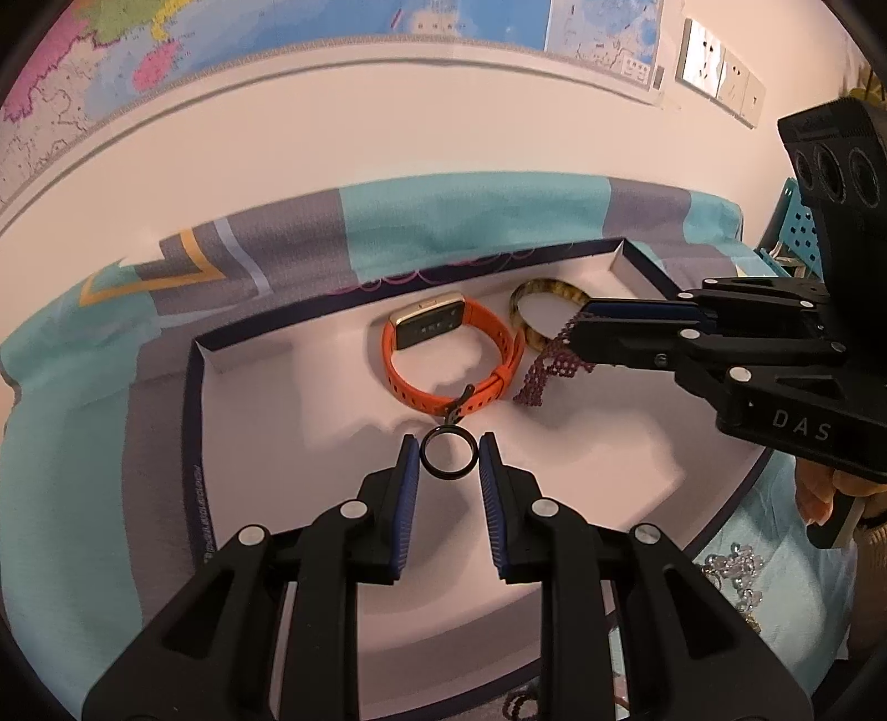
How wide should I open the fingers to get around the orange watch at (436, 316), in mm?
66 mm

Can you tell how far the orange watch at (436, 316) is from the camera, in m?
0.174 m

